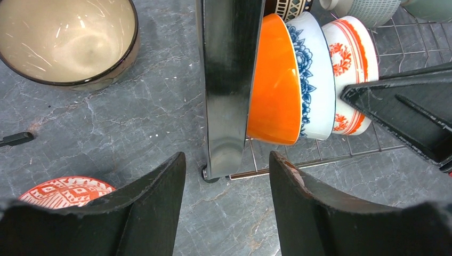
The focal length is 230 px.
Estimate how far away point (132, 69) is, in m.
0.288
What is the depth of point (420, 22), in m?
0.377
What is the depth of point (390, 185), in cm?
31.0
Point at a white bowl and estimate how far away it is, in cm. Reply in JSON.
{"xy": [352, 50], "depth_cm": 17.8}
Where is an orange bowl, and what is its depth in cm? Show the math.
Pixel: (275, 109)
Endpoints: (271, 142), (286, 28)
Apparent size = sqrt((286 - 271)**2 + (142 - 28)**2) = 115 px
Real size ~ 8.8 cm
Distance from the camera = focal length * real size / apparent size = 230 * 8.8 / 115 = 17.6 cm
